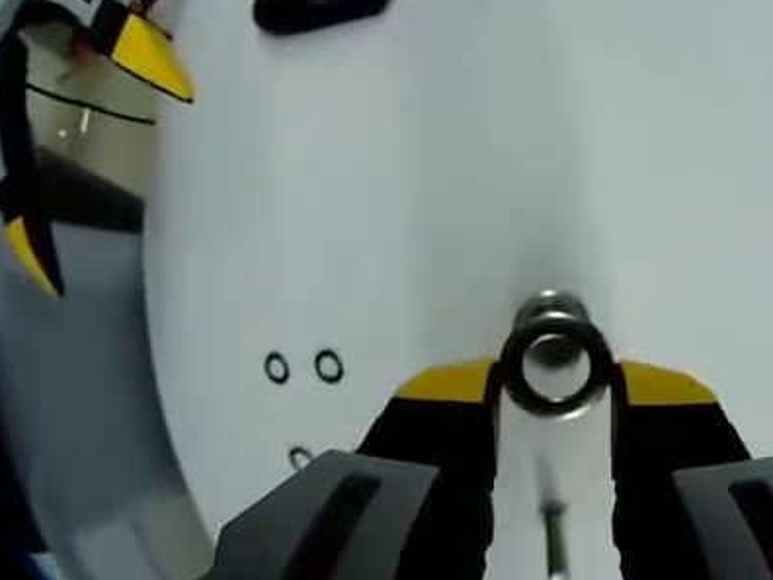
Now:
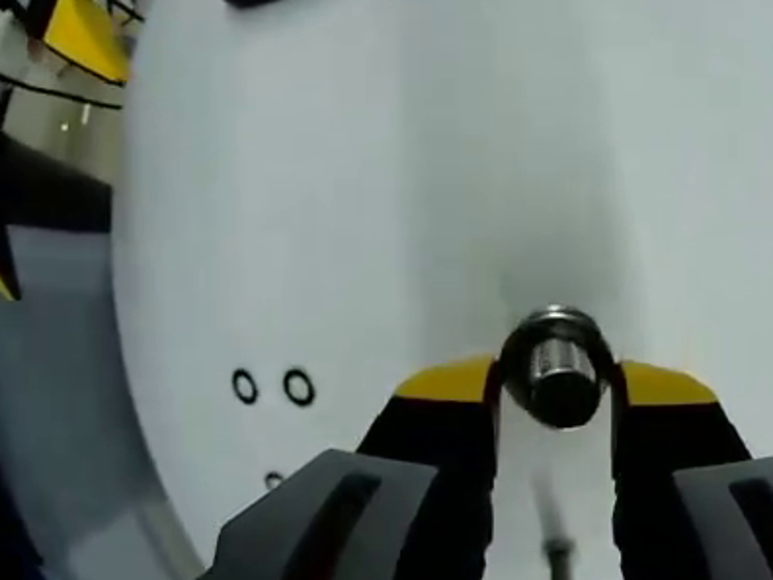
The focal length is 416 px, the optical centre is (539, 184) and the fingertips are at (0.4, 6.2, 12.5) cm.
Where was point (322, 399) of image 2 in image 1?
[350, 377]
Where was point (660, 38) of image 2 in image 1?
[640, 74]
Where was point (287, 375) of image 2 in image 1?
[318, 356]
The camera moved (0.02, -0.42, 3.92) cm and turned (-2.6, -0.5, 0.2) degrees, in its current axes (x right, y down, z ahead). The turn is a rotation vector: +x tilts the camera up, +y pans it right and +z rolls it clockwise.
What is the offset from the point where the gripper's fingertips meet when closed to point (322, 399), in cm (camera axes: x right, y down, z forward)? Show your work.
Same point in image 1: (350, 377)
Lens distortion: too large to triangulate
Depth ≈ 14.8 cm
Right of the camera ≈ -9.6 cm
Down from the camera ≈ 9.5 cm
Offset = (right, down, depth) - fingertips = (-9.6, 9.5, 14.8) - (0.4, 6.2, 12.5) = (-10.0, 3.3, 2.3) cm
Between the fingers? no
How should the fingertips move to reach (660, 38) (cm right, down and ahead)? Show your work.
Same point in image 1: (640, 74)
Lens distortion: too large to triangulate
Depth ≈ 17.9 cm
Right of the camera ≈ 5.6 cm
Down from the camera ≈ -6.8 cm
Offset = (right, down, depth) - fingertips = (5.6, -6.8, 17.9) - (0.4, 6.2, 12.5) = (5.2, -13.0, 5.4) cm
Between the fingers? no
